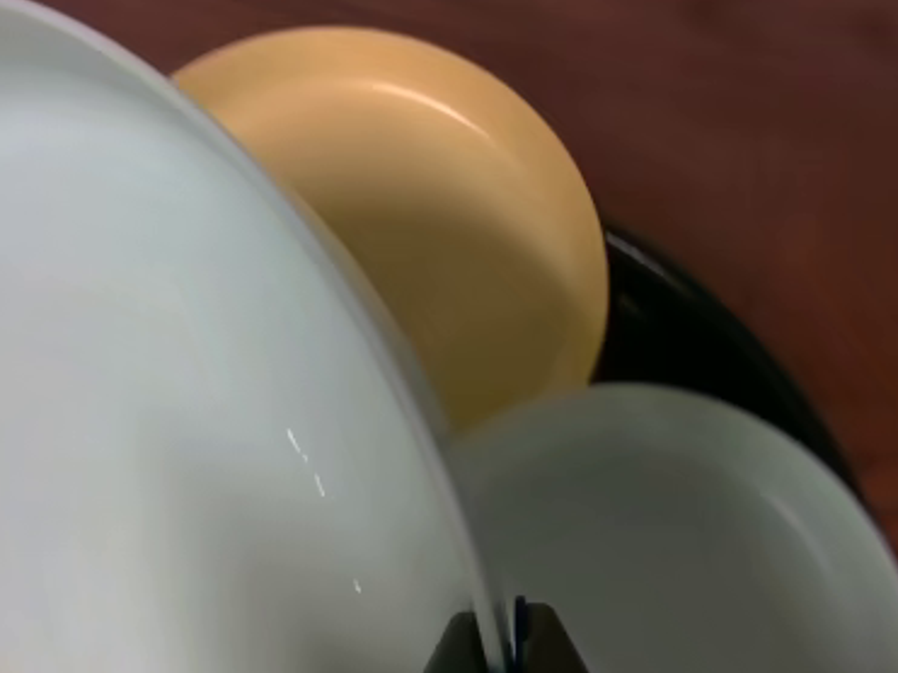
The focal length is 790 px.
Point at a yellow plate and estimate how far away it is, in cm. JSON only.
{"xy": [422, 158], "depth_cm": 30.0}
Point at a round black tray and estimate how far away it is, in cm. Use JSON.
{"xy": [678, 344], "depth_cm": 30.5}
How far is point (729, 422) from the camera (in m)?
0.269
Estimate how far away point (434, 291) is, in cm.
29.1
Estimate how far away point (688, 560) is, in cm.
26.9
